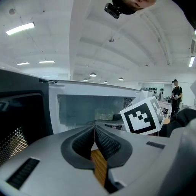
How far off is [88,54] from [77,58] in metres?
1.124

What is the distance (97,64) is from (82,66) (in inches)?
65.07

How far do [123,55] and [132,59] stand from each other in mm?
1010

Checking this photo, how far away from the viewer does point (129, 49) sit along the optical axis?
121.09 inches

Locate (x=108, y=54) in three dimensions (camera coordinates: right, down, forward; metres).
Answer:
(0.854, -3.452, 3.999)

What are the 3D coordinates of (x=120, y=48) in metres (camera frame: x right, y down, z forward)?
(1.601, -3.366, 3.108)

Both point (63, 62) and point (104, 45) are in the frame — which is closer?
point (104, 45)

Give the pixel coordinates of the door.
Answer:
(6, 126)

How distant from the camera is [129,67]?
229.01 inches

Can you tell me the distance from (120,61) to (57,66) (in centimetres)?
606.3

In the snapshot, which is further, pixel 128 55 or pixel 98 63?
pixel 98 63

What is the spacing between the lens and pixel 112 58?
449.6 centimetres

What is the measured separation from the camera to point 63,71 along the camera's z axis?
16.388ft

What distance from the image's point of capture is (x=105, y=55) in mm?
4127

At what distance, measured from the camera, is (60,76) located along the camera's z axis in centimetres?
506.3

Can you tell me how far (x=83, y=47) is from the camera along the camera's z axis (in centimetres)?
313.4

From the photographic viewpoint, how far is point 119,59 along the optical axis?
14.670 feet

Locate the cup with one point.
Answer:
[104,114]

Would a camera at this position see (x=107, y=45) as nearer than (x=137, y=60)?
Yes
